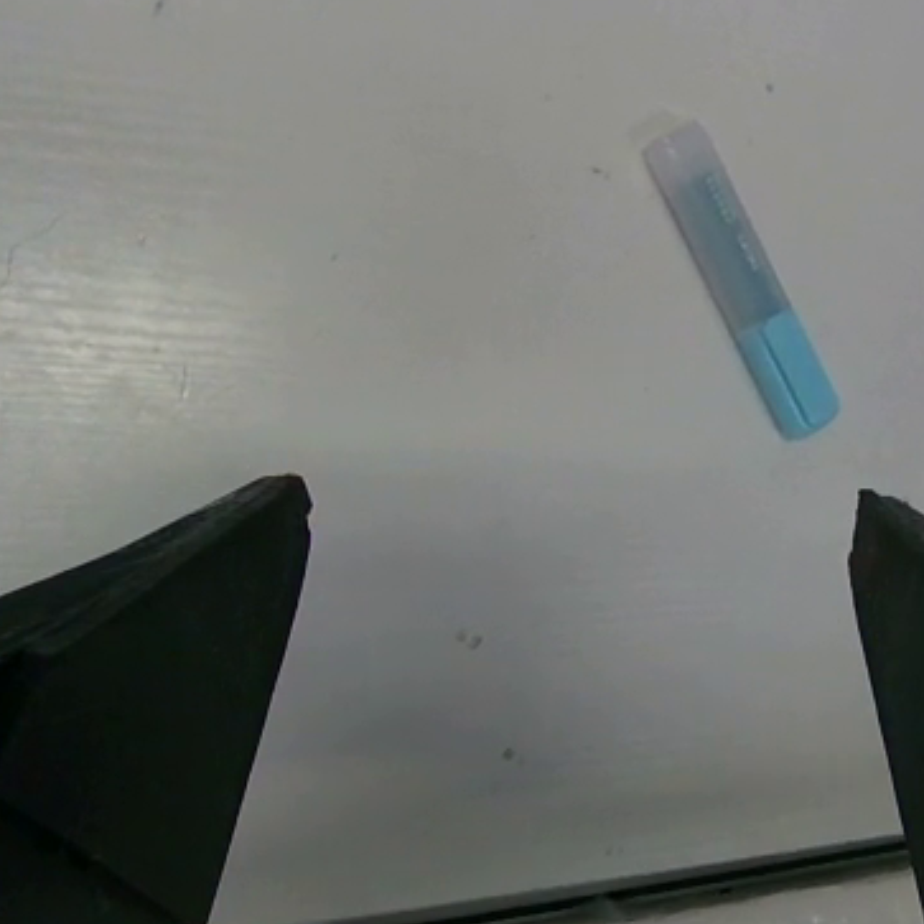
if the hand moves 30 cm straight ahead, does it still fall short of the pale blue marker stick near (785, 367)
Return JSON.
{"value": false}
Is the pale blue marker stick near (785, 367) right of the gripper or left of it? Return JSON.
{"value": "right"}
